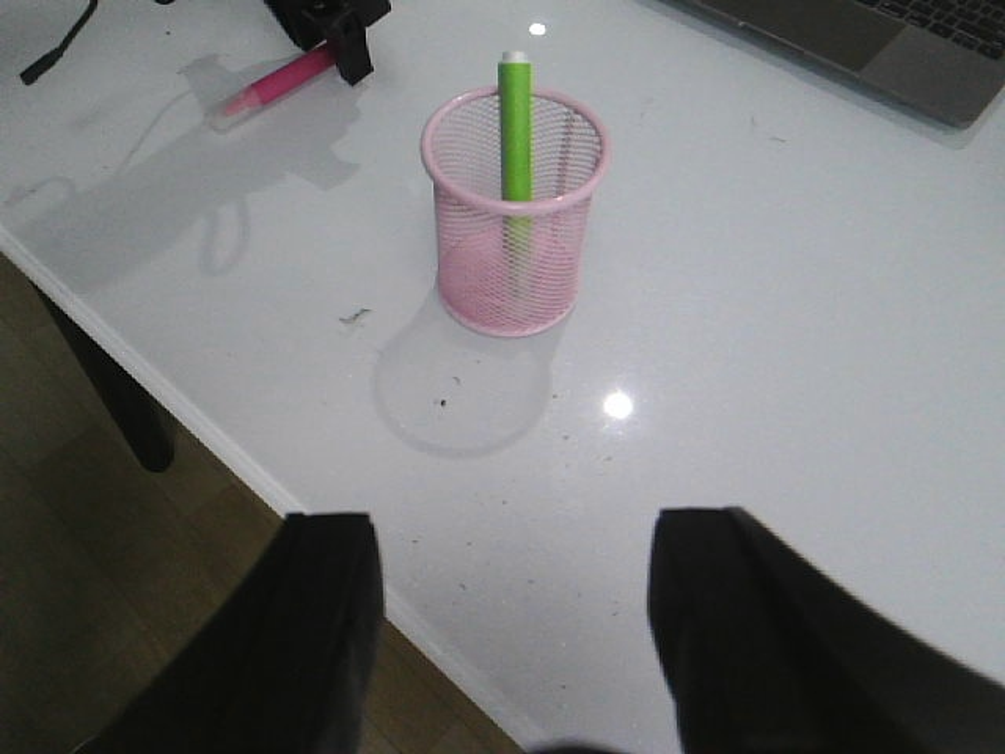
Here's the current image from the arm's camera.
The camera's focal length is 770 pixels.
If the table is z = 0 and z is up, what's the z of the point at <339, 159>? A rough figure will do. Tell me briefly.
Its height is 0 mm.
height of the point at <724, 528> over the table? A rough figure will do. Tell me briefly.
Its height is 237 mm.
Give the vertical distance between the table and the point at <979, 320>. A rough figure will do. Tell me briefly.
Its height is 0 mm.
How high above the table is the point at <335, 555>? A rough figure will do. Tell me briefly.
Its height is 238 mm.
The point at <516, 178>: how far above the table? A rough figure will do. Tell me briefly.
It's 72 mm up.
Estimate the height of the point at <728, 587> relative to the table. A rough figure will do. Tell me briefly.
Its height is 243 mm.
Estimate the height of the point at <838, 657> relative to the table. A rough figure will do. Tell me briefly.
Its height is 256 mm.
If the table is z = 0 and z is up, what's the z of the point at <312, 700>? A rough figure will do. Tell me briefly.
It's 254 mm up.
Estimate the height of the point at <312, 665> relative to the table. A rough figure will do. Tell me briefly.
It's 251 mm up.
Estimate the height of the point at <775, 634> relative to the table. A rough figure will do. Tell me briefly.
It's 248 mm up.
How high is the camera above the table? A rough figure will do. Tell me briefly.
It's 334 mm up.
